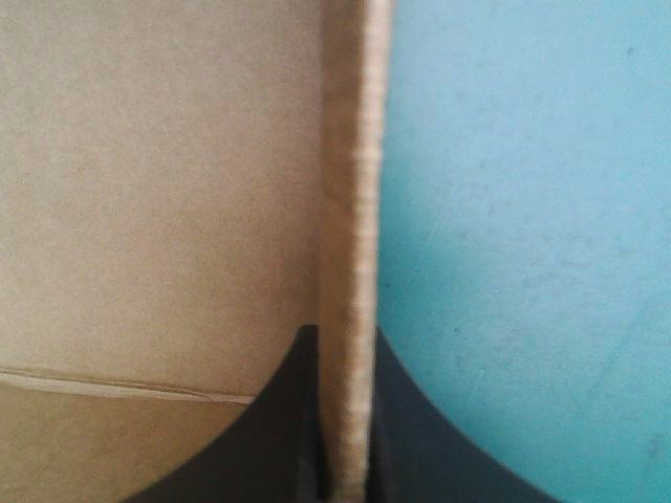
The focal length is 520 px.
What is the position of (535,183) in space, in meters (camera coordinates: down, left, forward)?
(-0.016, -0.073, 0.189)

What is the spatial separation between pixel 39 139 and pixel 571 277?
0.629 ft

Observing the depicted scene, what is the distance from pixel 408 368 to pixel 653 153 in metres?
0.118

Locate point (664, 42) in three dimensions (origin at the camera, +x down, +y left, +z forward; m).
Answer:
(-0.063, -0.113, 0.179)

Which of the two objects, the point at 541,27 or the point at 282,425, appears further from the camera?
the point at 541,27

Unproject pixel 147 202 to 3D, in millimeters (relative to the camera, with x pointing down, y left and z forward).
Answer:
(-8, 64, 178)

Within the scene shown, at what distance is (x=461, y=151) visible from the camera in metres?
0.190

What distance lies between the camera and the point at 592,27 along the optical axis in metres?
0.180

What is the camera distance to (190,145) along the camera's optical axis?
0.570ft

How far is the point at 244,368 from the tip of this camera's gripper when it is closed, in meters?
0.073

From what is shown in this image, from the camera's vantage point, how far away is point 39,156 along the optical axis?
0.565 ft

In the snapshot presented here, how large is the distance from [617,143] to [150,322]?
0.177m

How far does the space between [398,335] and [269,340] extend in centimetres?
5.1

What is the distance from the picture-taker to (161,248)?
180 mm

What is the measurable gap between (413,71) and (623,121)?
2.97 inches

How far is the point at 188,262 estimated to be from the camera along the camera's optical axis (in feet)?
0.595

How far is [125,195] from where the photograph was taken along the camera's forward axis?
17.7 cm

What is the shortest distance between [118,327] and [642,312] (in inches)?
7.48

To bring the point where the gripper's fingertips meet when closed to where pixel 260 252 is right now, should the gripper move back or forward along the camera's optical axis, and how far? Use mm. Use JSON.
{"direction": "forward", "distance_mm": 58}

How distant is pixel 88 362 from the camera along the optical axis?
187 millimetres

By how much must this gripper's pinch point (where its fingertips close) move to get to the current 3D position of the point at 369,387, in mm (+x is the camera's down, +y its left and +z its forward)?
(-6, -4, -38)

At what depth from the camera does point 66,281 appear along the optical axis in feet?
0.594

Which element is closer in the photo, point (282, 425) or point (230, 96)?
point (282, 425)

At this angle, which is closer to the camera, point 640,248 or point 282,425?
point 282,425

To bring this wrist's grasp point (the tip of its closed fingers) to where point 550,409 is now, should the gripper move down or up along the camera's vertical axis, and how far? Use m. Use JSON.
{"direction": "down", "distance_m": 0.038}
